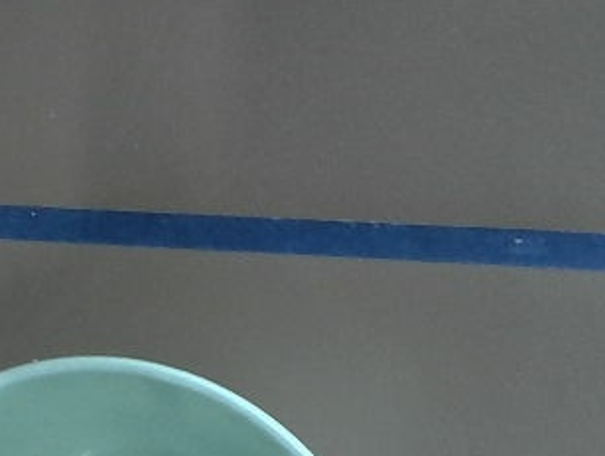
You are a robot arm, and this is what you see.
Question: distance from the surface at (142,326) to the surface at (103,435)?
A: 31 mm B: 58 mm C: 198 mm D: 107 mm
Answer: A

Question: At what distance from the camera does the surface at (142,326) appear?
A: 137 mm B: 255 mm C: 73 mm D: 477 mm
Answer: B

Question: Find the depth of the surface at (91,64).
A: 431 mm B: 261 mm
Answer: B

